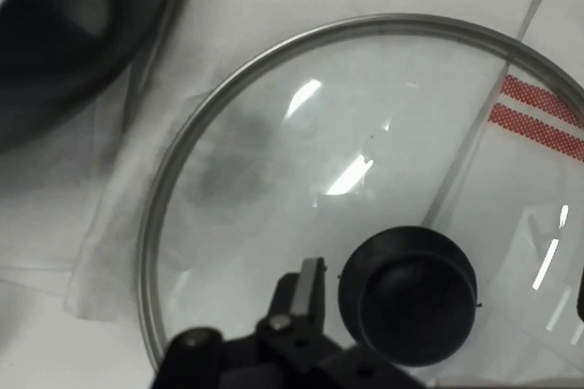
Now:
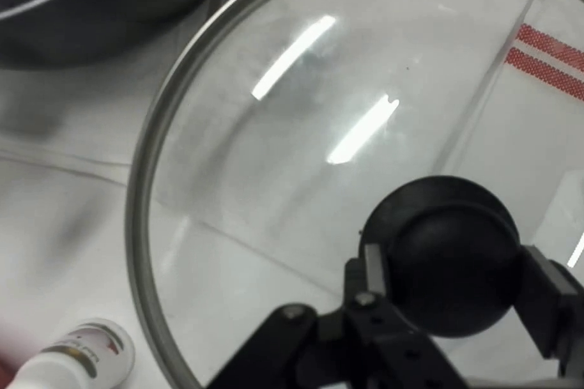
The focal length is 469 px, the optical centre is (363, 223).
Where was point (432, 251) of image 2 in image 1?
moved
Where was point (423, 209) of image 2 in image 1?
moved
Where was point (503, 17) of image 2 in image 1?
[483, 71]
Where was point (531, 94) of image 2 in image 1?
[522, 158]
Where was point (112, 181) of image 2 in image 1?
[25, 286]
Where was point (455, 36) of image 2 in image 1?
[427, 96]
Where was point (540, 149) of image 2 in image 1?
[535, 221]
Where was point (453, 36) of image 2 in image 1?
[425, 95]
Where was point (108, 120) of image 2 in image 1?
[16, 217]
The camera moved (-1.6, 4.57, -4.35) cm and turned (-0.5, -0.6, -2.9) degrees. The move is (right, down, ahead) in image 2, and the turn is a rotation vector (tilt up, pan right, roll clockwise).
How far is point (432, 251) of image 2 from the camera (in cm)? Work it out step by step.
Match in image 1: it moved, so can't triangulate
Depth ≈ 15.3 cm
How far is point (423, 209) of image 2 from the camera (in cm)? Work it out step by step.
Match in image 1: it moved, so can't triangulate
Depth ≈ 16.0 cm
